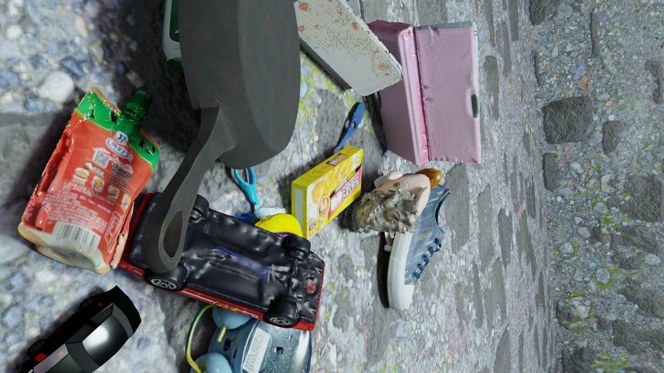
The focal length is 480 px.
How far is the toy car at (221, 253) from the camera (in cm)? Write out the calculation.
Edges: (130, 226), (321, 288)
Physical size: about 18.3 cm
Size in the image = sqrt((321 - 130)^2 + (288 - 226)^2) = 201 px
Distance = focal length * physical size / size in the image = 480 * 18.3 / 201 = 43.7 cm
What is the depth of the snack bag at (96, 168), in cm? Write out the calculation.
Edges: (142, 91), (73, 266)
Physical size: about 14.8 cm
Size in the image = sqrt((142 - 73)^2 + (266 - 91)^2) = 188 px
Distance = focal length * physical size / size in the image = 480 * 14.8 / 188 = 37.8 cm
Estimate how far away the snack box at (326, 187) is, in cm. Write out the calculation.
Edges: (290, 212), (362, 152)
Physical size: about 12.5 cm
Size in the image = sqrt((362 - 290)^2 + (212 - 152)^2) = 94 px
Distance = focal length * physical size / size in the image = 480 * 12.5 / 94 = 63.8 cm
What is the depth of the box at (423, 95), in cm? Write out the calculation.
Edges: (422, 26), (422, 165)
Physical size: about 21.4 cm
Size in the image = 165 - 26 = 139 px
Distance = focal length * physical size / size in the image = 480 * 21.4 / 139 = 73.9 cm
